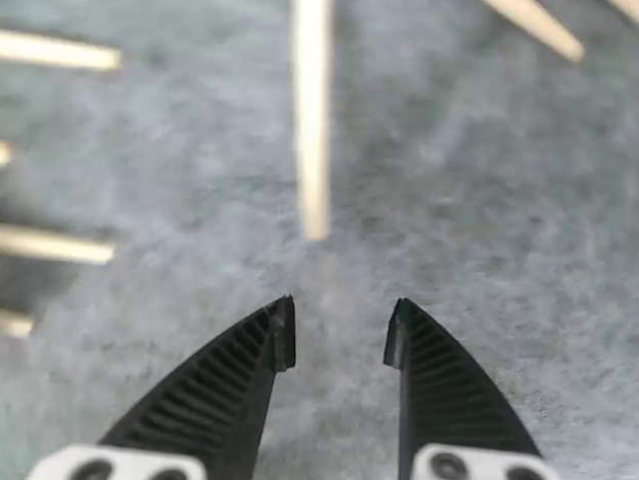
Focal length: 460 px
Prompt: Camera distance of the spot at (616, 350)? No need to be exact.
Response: Looks like 15 cm.

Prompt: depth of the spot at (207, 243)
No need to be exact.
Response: Depth: 14 cm.

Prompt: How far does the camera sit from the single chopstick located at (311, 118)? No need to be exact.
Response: It's about 11 cm away.

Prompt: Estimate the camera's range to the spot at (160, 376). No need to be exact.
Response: 16 cm from the camera.

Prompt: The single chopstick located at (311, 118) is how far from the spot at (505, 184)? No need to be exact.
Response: Close to 6 cm.

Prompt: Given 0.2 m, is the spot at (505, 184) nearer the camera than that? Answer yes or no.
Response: Yes

